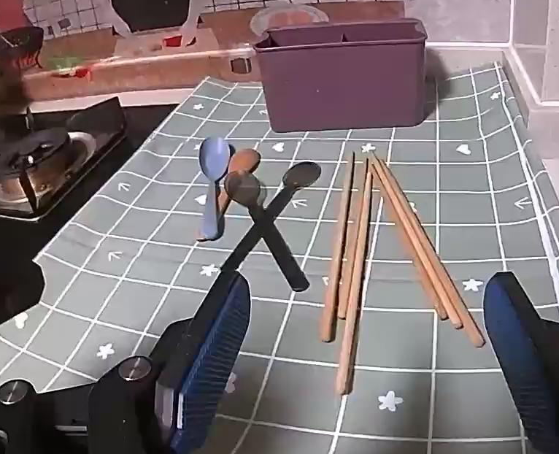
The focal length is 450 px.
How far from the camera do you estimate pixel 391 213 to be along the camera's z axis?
1.227 ft

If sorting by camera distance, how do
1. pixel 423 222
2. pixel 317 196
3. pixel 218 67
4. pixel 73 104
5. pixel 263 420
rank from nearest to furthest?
1. pixel 263 420
2. pixel 423 222
3. pixel 317 196
4. pixel 218 67
5. pixel 73 104

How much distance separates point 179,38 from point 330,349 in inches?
22.61

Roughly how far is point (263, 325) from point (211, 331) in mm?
213

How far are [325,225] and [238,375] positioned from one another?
157 mm

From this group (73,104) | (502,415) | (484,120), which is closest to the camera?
(502,415)

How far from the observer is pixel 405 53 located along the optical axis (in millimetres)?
433

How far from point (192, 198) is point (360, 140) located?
19.2cm

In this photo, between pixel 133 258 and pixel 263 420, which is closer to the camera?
pixel 263 420

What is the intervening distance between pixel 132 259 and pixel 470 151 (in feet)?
1.13

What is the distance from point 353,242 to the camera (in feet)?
1.15

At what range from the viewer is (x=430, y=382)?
0.24 m

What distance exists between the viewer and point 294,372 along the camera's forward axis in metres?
0.27

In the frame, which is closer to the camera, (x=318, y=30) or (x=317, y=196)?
(x=317, y=196)

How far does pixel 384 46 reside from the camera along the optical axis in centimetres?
43.1

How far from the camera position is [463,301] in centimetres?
28.0

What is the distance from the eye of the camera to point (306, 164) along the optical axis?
0.46 m

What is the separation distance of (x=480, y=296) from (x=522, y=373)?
21.8 cm

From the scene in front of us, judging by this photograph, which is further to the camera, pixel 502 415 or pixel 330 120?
pixel 330 120

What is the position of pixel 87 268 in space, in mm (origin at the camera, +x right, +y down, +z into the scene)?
(-175, 42, 381)

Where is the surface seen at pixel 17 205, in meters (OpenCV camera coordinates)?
(-0.319, -0.013, 0.478)

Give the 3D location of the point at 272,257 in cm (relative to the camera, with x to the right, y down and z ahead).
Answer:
(-0.6, 2.4, 35.7)

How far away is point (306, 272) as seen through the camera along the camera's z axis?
1.110ft
